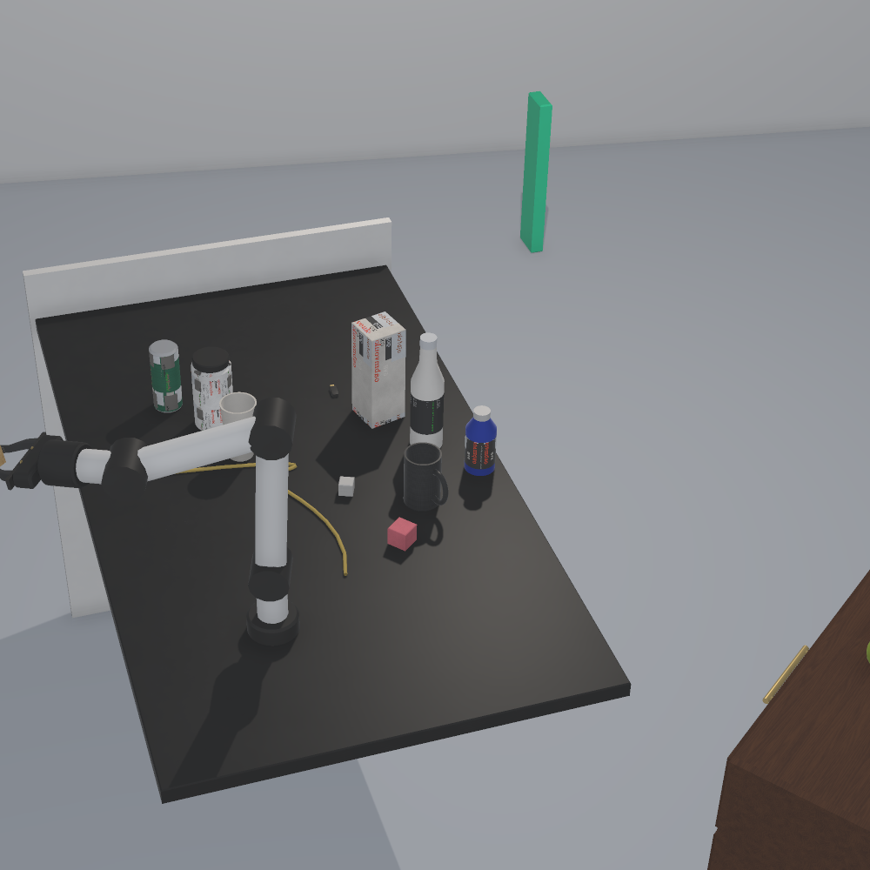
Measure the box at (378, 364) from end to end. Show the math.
Real size ≈ 21.2 cm
Opposite edges: (378, 313), (378, 425)
Size in pixels = 425 - 313 = 112 px
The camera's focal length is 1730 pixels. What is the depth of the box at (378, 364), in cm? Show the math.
Depth = focal length * real size / size in pixels = 1730 * 21.2 / 112 = 327.5 cm
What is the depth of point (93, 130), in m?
5.51
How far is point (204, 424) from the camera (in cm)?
316.1
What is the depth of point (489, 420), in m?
3.04
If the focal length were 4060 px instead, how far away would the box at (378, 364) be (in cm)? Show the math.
Depth = focal length * real size / size in pixels = 4060 * 21.2 / 112 = 768.5 cm
